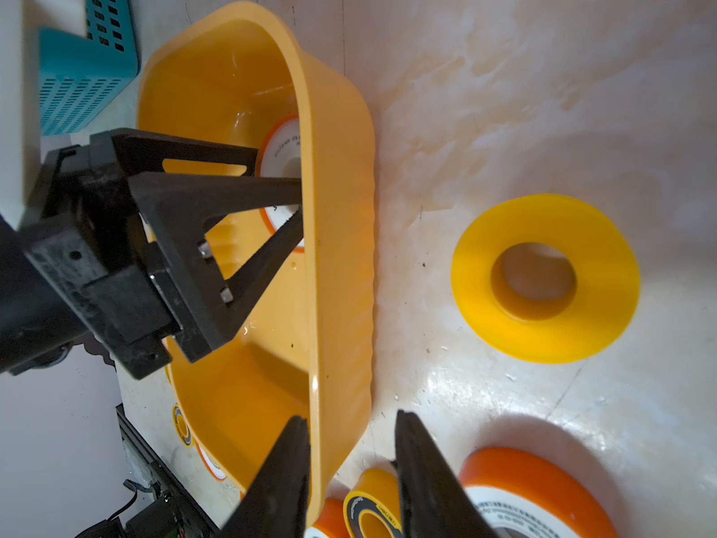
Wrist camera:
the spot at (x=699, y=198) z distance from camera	0.100 metres
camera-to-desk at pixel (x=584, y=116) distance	0.112 metres
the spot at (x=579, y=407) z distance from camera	0.132 metres
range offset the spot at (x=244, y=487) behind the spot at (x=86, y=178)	0.077 metres
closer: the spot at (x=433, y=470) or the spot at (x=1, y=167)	the spot at (x=433, y=470)
